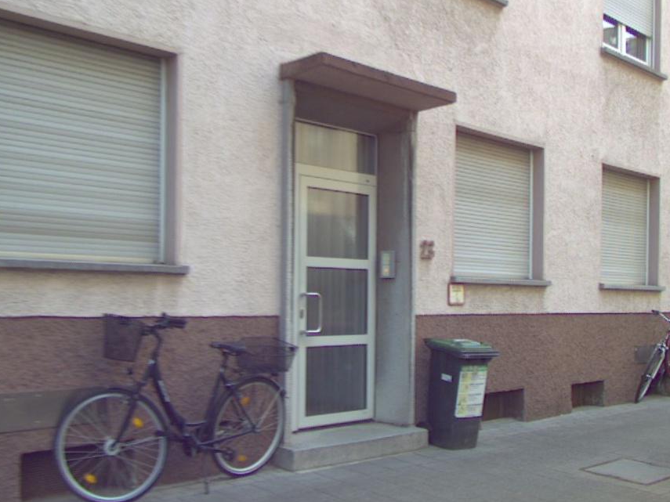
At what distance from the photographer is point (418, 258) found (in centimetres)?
701

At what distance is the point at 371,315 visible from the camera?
7.03 metres

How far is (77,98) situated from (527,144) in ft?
17.5

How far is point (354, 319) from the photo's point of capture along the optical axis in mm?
7348

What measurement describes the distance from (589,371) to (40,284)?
684 centimetres

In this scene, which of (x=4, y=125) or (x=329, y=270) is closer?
(x=4, y=125)

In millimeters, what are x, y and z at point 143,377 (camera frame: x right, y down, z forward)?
(-1198, 758, 4746)

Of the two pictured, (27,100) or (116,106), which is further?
(116,106)

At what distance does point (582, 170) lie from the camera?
368 inches

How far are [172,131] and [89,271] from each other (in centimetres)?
116

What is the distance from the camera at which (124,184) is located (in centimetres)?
517

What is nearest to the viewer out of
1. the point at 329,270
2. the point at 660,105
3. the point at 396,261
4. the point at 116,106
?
the point at 116,106

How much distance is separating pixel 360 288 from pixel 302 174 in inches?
54.1

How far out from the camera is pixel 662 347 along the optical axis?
1067 centimetres

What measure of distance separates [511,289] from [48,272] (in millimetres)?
5016

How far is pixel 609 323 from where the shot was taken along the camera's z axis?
31.8 feet

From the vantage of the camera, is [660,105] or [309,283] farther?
[660,105]

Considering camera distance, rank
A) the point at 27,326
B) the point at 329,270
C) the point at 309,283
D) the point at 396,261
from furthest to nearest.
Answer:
the point at 329,270, the point at 396,261, the point at 309,283, the point at 27,326

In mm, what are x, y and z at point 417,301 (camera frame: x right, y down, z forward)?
(717, 440, 7011)

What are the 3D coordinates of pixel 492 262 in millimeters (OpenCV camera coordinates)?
(1601, 128, 8224)

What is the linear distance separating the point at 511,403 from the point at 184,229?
4637 mm

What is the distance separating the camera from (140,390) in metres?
4.70

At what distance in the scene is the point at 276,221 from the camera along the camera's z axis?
5.94m
